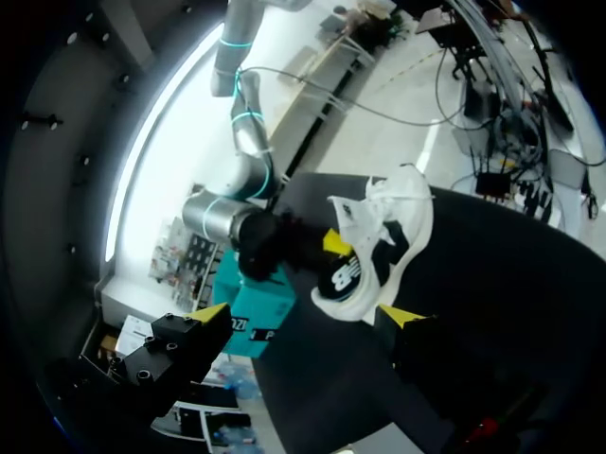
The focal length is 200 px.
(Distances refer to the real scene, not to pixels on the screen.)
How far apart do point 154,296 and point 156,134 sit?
283.6cm

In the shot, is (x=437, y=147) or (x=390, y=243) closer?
(x=390, y=243)

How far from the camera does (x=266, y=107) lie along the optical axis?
269.8 cm

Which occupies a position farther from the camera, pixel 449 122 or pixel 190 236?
pixel 190 236

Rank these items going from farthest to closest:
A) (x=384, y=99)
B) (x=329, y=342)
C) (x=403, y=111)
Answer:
1. (x=384, y=99)
2. (x=403, y=111)
3. (x=329, y=342)

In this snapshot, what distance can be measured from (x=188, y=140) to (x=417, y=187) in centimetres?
315.9

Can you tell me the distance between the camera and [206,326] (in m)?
0.076

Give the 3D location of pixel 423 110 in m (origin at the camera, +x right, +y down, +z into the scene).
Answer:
(1.071, -1.090, 1.303)

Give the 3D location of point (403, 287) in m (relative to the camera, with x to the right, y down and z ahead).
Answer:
(0.164, 0.090, 0.290)

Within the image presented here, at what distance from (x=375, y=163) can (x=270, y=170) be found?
152.3 centimetres

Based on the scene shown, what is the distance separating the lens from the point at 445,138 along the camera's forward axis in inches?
41.17

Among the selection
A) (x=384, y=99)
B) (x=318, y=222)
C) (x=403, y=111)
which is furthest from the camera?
(x=384, y=99)

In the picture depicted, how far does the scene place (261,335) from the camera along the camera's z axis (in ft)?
1.729

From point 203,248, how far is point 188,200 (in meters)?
2.601

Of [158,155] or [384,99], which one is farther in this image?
[158,155]

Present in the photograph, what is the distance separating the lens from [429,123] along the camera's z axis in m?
1.223

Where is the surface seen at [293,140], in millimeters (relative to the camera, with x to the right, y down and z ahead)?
(-180, -1537, 3108)

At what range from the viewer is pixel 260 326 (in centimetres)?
51.3

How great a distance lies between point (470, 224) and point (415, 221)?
93 millimetres

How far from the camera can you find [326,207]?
1.911 ft

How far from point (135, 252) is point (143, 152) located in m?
1.688

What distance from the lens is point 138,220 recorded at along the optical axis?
8.057ft

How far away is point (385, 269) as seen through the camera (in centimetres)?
27.1
